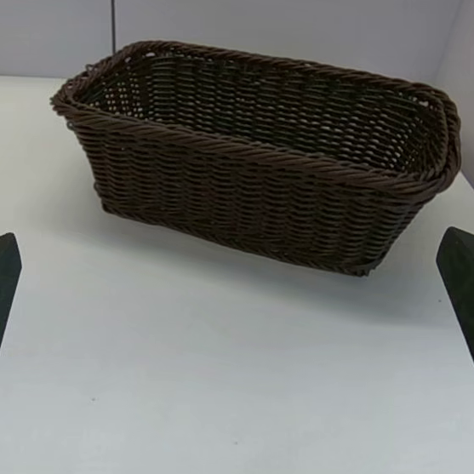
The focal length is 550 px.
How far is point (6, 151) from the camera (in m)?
0.547
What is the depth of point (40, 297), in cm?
38.2
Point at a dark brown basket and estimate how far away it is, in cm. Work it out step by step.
Pixel: (257, 154)
Opposite edges: (56, 113), (443, 191)
Apparent size = sqrt((443 - 56)**2 + (191 - 113)**2) = 395 px
Physical size ~ 26.2 cm
Distance = focal length * physical size / apparent size = 550 * 26.2 / 395 = 36.5 cm
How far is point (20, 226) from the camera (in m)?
0.447
